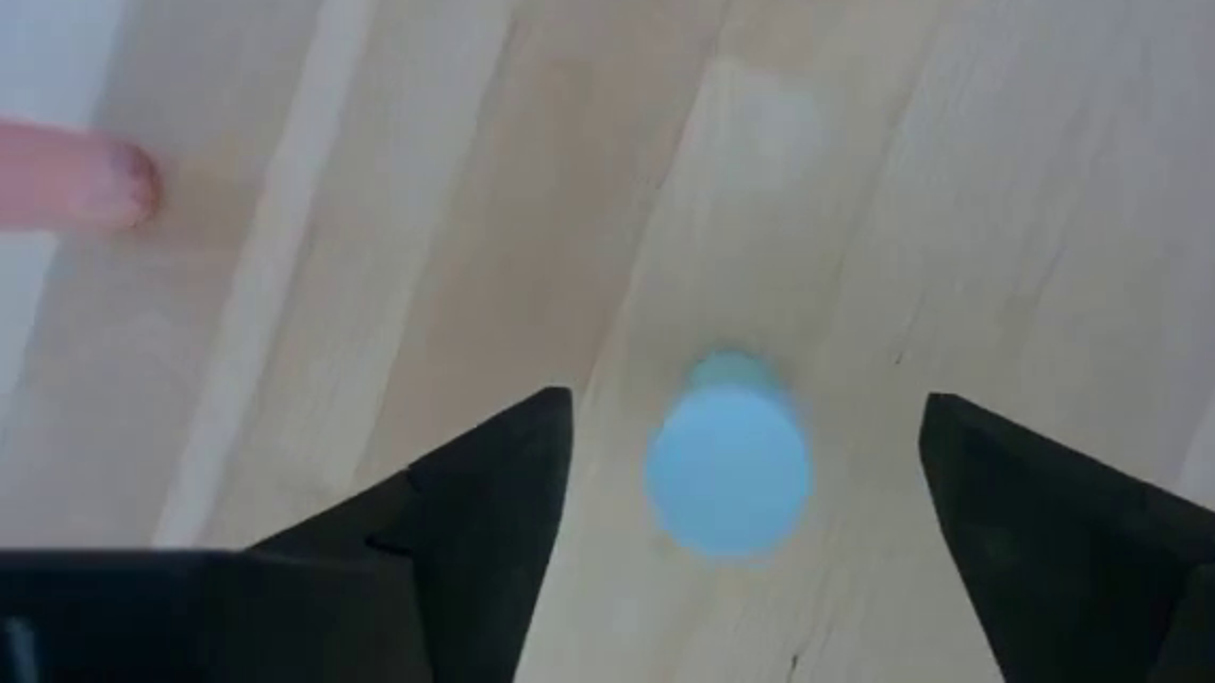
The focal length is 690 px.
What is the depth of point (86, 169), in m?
0.154
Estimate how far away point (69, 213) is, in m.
0.155
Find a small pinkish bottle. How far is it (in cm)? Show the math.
Position in the image: (77, 179)
Edges: (79, 132), (79, 228)
Span in the image = 228 - 132 = 96 px
True span ≈ 2.2 cm
Distance from the camera = focal length × true span / span in the image = 690 × 2.2 / 96 = 15.8 cm
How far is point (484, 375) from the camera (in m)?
0.172
